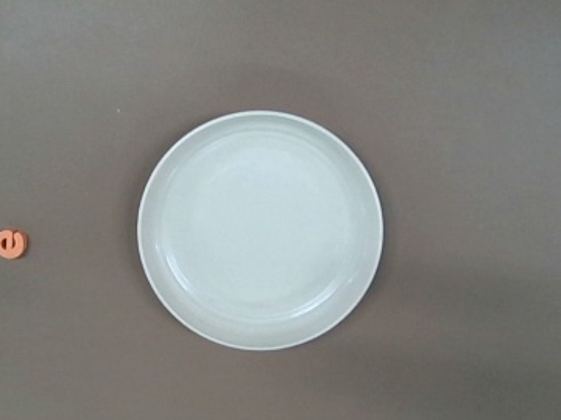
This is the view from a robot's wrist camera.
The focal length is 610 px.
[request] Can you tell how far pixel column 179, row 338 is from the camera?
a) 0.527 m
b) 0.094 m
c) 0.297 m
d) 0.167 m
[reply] a)
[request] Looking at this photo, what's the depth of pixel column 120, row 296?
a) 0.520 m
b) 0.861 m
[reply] a)
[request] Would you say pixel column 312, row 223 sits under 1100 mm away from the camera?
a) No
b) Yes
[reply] b)
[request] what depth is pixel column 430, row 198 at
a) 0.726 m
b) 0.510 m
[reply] b)
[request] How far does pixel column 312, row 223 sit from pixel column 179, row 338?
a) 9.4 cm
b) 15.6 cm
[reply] b)
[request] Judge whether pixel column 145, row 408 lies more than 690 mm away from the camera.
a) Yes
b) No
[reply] b)
